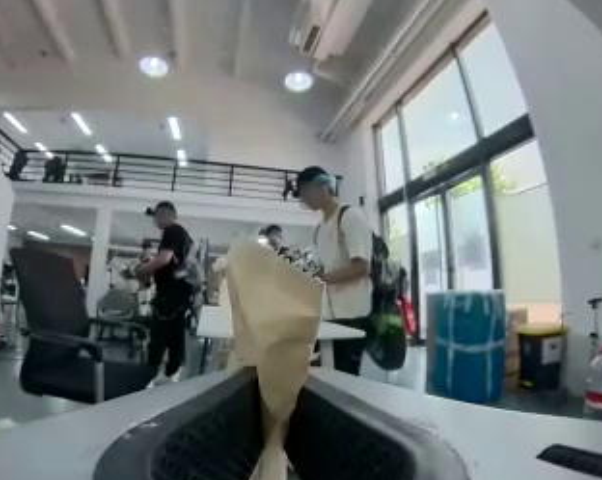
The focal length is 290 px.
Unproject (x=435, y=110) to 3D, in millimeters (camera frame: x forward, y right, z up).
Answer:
(4059, 2061, 1920)

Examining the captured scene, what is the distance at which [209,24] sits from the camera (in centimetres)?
458.6

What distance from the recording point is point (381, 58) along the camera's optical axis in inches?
162.64

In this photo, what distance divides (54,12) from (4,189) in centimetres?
370.3

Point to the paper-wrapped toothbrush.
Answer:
[274, 303]

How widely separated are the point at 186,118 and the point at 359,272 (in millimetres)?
5543

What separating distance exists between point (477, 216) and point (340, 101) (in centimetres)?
429.8

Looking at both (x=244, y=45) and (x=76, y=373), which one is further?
(x=244, y=45)

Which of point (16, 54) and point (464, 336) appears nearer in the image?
point (464, 336)

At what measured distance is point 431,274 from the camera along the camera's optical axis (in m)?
4.113

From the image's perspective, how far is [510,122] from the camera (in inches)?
111.95

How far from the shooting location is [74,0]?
342.9 centimetres

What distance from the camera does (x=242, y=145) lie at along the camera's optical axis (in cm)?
581.2

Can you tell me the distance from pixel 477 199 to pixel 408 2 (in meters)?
3.126

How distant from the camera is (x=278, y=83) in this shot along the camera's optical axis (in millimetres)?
6142

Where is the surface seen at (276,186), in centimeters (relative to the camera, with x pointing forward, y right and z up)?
(597.3, -48.9, 112.4)

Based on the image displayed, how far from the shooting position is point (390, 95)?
181.53 inches
